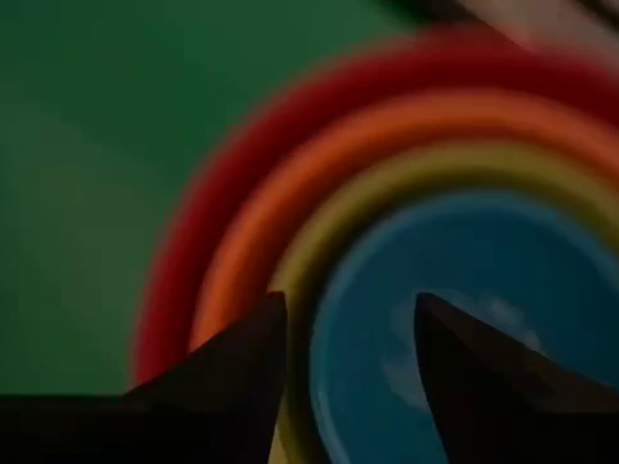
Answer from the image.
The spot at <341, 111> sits 0.168 m from the camera.
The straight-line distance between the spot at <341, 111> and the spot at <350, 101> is 0.005 m.
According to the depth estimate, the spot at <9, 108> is 0.264 m from the camera.
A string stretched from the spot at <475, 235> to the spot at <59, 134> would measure 0.252 m.
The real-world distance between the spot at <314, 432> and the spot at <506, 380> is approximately 0.130 m.
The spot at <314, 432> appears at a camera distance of 0.173 m.
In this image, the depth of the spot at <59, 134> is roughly 0.263 m.
